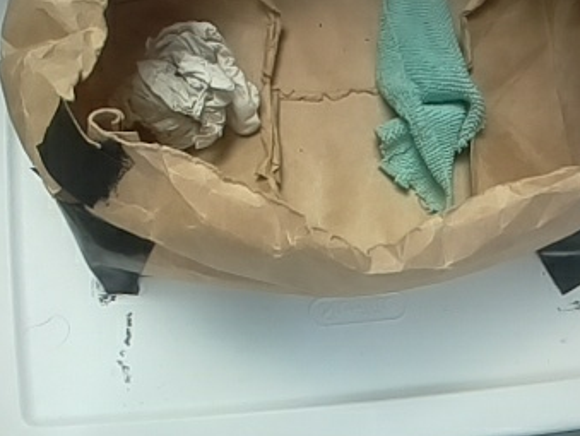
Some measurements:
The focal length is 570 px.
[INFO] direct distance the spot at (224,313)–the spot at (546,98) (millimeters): 203
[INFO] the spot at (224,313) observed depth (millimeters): 298
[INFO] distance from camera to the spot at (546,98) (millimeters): 298
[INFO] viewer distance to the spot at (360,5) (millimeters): 321
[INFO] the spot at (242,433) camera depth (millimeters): 283
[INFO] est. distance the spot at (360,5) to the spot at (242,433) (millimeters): 238
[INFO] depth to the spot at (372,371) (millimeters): 289
